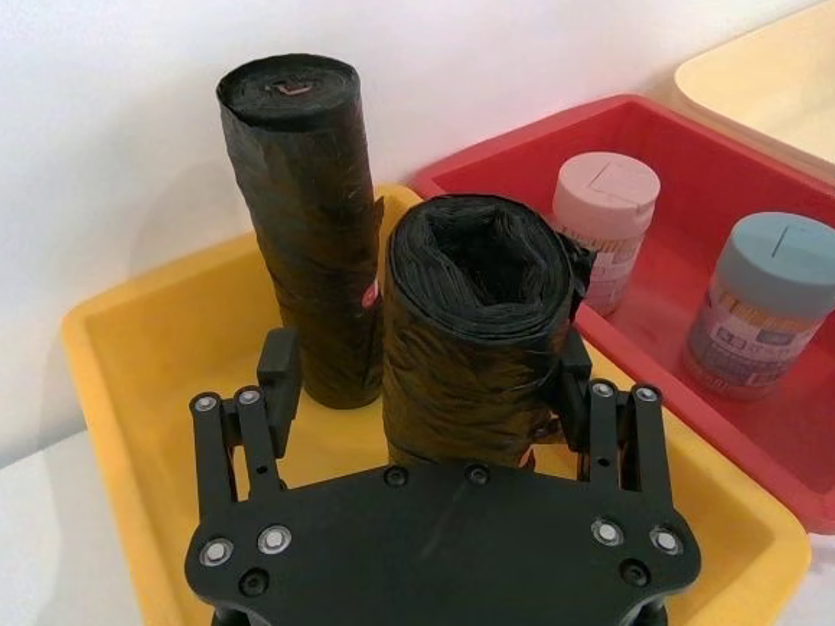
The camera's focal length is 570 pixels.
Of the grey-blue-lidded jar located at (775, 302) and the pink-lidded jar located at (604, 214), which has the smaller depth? grey-blue-lidded jar
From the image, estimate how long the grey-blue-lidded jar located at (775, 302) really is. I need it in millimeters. 91
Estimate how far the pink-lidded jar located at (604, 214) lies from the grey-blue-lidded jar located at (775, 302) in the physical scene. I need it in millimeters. 83
